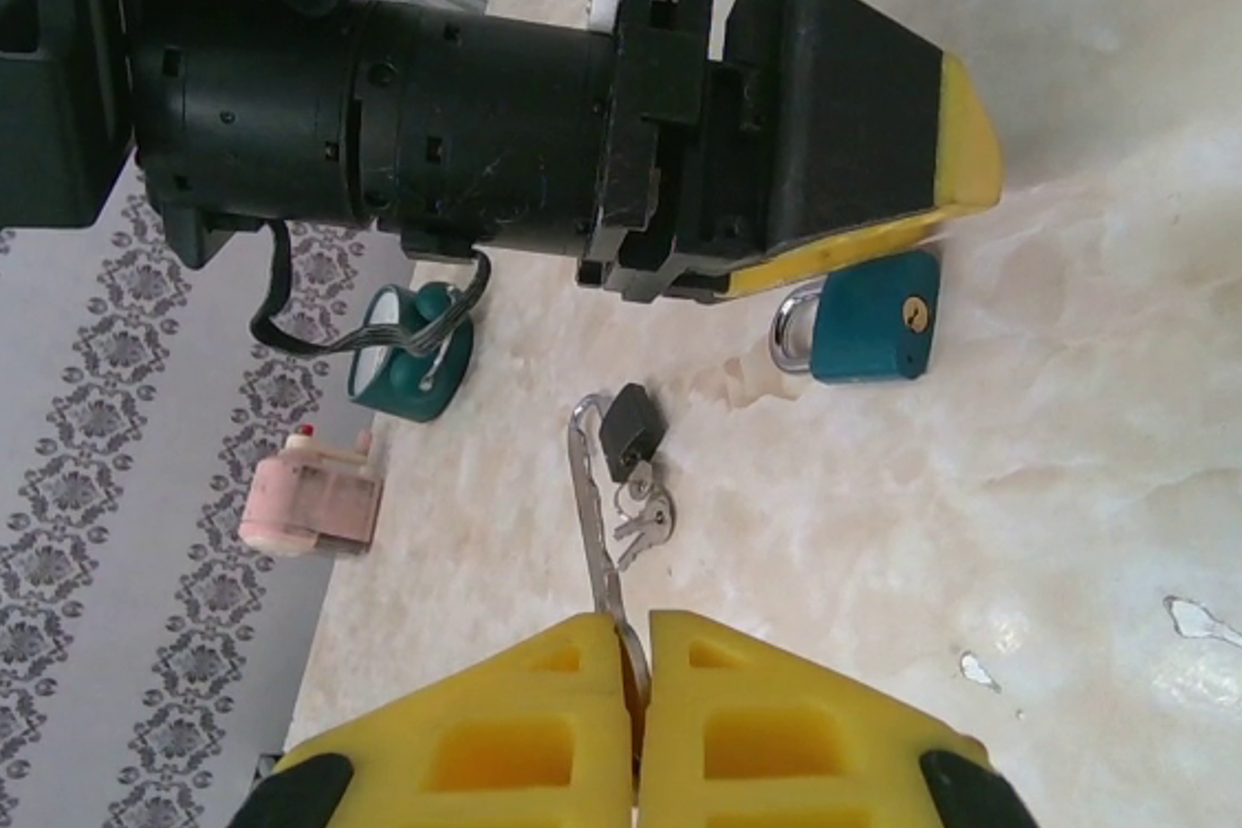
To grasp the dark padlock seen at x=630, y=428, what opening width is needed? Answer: About 3.0 centimeters.
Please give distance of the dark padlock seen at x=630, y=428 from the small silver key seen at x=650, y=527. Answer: About 4.0 centimeters.
